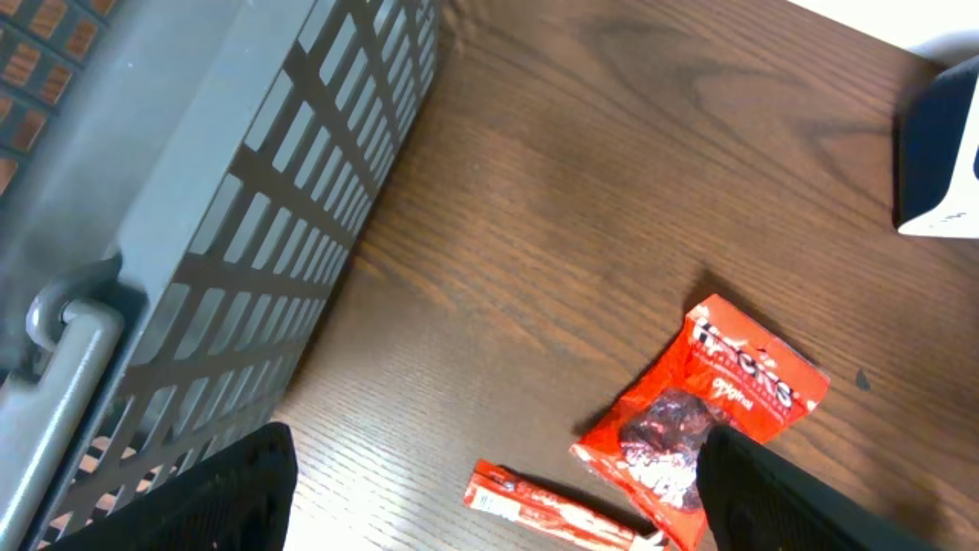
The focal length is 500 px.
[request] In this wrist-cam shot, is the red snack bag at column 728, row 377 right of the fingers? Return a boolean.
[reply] true
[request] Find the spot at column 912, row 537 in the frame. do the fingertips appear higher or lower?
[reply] higher
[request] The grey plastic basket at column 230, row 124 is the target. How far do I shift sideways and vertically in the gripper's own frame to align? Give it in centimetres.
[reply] 6.3 centimetres left, 5.2 centimetres up
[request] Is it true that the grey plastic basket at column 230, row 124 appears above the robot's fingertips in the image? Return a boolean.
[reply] true
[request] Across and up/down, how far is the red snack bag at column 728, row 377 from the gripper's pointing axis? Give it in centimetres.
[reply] 16.6 centimetres right, 14.5 centimetres down
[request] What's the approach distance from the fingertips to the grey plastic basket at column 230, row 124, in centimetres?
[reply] approx. 5.3 centimetres
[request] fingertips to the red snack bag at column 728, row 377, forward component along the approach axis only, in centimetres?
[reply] approx. 21.1 centimetres
